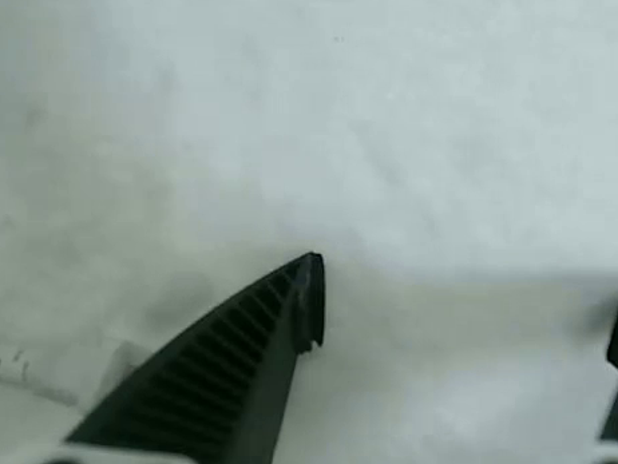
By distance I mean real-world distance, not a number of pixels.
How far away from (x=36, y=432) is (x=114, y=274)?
4.3 cm

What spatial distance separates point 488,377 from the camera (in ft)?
0.42

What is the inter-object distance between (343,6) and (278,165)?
3.4cm

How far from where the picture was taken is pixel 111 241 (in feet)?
0.43

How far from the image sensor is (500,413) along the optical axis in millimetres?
128

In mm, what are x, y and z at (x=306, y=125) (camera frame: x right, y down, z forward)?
(0, -21, 120)

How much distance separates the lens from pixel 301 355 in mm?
132

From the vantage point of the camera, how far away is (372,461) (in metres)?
0.14

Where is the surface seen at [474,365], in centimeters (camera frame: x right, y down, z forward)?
(3.5, 2.8, 12.7)

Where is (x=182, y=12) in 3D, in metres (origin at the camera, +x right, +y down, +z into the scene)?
(-0.025, -0.043, 0.119)

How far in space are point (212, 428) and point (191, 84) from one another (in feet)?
0.22

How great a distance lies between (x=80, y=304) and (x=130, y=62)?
0.173 ft

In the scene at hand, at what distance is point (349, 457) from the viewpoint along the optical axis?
13.6 cm

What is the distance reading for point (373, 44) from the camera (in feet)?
0.38

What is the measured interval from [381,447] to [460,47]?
0.09 m

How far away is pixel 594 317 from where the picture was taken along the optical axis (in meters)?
0.12

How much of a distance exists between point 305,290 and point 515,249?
4.3cm

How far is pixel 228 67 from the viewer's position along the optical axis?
0.392 ft
